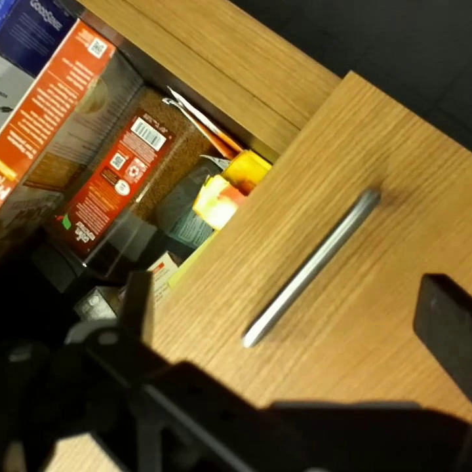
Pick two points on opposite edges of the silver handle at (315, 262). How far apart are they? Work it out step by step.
Real size ~ 9.7 cm
Edge pixels: (245, 346), (377, 190)
Size in the image = sqrt((377 - 245)**2 + (346 - 190)**2) = 204 px
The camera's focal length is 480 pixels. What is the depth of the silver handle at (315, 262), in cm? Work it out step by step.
Distance from the camera = focal length * real size / size in the image = 480 * 9.7 / 204 = 22.8 cm
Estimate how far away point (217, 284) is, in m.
0.26
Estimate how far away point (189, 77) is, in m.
0.30
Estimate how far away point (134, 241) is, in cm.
47.4
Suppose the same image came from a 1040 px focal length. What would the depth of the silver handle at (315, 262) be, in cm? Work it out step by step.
Distance from the camera = focal length * real size / size in the image = 1040 * 9.7 / 204 = 49.5 cm
